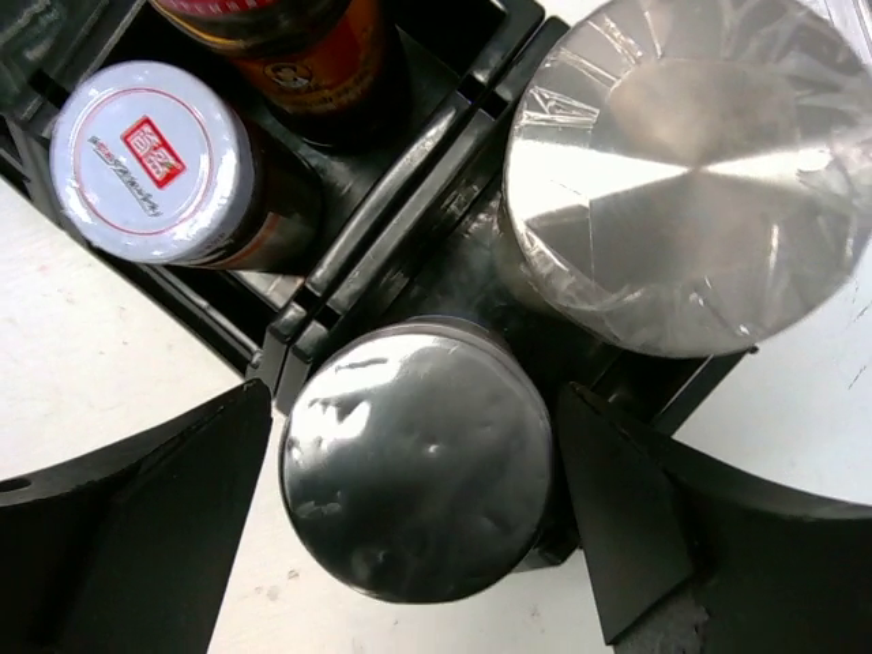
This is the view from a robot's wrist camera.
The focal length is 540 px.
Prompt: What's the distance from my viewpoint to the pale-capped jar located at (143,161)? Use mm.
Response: I'd estimate 160mm.

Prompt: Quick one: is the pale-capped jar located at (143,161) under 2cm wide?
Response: No

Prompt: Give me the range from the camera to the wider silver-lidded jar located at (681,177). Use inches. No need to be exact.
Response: Around 4in.

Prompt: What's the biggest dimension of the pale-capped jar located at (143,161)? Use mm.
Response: Maybe 101mm.

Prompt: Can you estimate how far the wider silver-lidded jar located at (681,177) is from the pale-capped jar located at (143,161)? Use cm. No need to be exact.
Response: Estimated: 15cm.

